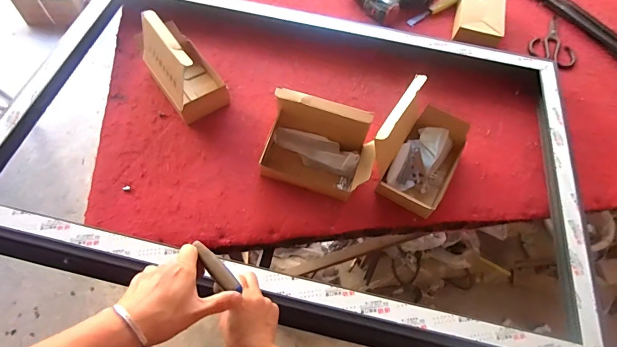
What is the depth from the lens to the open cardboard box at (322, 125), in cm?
67.5
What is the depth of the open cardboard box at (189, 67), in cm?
75.3
